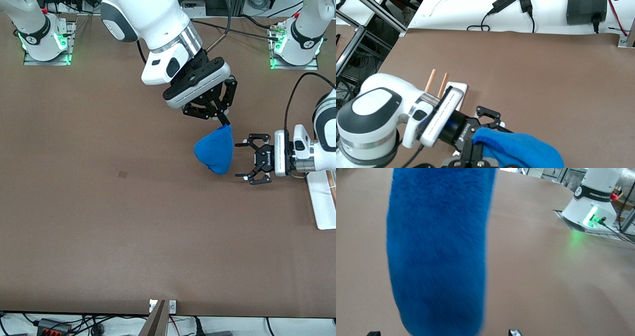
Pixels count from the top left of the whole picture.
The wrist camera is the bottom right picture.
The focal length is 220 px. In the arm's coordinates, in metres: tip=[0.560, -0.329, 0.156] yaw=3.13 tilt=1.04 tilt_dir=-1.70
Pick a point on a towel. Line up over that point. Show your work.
Towel: at (441, 229)
Spot straight below the gripper: (445, 334)
Offset right in the image ≈ -0.014 m
Offset up in the image ≈ 0.023 m
Image right, in the arm's axes = (cos(yaw), sin(yaw)) = (cos(3.13), sin(3.13)) = (-1.000, 0.012)
Image up, in the arm's axes = (-sin(yaw), cos(yaw)) = (-0.012, -1.000)
Move = offset right × image right + offset up × image up = -0.014 × (-1.000, 0.012) + 0.023 × (-0.012, -1.000) = (0.014, -0.023) m
New position = tip + move = (0.560, -0.329) + (0.014, -0.023) = (0.574, -0.352) m
Length of the move = √(0.014² + (-0.023)²) = 0.027 m
Lined up before the move (within 0.02 m)? 0.027 ≥ 0.02, so no
